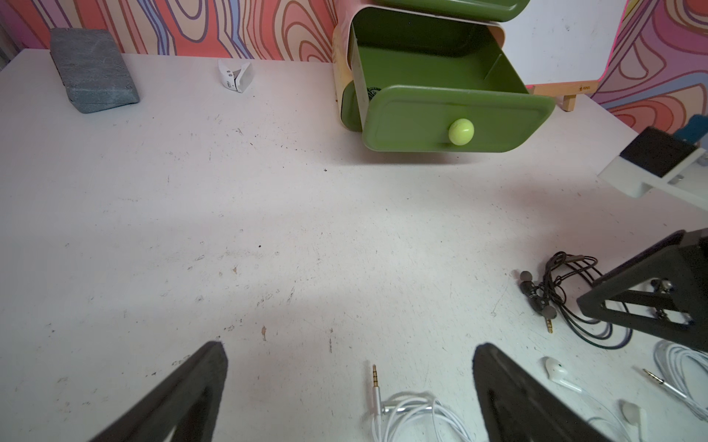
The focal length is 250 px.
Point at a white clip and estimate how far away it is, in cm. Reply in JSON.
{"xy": [237, 80], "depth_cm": 38.2}
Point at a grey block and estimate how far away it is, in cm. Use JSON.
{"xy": [89, 63], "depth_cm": 32.7}
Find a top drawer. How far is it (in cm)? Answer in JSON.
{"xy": [433, 72], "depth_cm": 34.2}
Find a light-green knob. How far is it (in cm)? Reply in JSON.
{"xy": [461, 132], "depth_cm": 24.3}
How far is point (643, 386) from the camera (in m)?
0.226
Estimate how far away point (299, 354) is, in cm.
20.0
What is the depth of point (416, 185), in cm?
33.5
